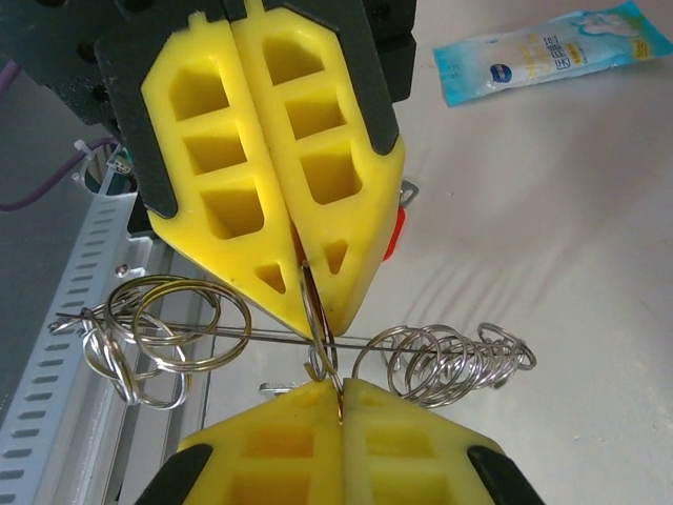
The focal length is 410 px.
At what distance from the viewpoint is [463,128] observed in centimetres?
33.1

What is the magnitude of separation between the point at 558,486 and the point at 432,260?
13.5 cm

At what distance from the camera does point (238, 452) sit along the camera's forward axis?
0.062 metres

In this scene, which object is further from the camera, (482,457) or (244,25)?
(244,25)

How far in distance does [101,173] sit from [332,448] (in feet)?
1.304

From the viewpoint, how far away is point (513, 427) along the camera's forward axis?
0.668 feet

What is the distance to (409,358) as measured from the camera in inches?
8.96

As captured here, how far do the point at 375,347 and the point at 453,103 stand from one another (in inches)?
8.88

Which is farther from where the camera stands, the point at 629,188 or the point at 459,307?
the point at 629,188

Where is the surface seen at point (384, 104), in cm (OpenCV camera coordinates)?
(1.0, -2.9, 8.1)

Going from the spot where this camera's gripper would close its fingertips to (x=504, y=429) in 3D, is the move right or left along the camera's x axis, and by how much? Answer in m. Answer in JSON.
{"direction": "right", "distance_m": 0.083}

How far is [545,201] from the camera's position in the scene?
0.910 ft

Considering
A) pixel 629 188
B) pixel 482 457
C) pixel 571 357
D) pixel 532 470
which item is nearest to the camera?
pixel 482 457

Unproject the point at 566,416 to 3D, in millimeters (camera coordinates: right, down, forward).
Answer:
(115, 81, 202)

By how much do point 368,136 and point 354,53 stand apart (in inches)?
0.66

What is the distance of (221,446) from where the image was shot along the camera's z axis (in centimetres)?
6.3

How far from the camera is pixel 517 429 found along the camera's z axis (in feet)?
0.665

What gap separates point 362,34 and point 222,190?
0.041 m

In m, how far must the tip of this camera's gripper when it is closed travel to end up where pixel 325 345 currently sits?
0.021

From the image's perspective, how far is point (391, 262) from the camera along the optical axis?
0.271 m

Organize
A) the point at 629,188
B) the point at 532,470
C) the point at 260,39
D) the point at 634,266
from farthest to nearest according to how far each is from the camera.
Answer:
the point at 629,188 → the point at 634,266 → the point at 532,470 → the point at 260,39

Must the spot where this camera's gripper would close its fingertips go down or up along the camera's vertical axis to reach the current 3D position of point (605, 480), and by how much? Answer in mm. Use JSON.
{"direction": "down", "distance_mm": 69}

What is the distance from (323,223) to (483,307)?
0.623 feet

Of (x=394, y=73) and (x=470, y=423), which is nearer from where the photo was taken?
(x=394, y=73)

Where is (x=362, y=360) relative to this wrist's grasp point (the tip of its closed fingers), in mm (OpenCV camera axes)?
(15, 28, 142)

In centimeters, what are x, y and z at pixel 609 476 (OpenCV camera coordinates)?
(12.5, 10.1, 18.6)

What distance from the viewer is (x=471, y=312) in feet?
0.793
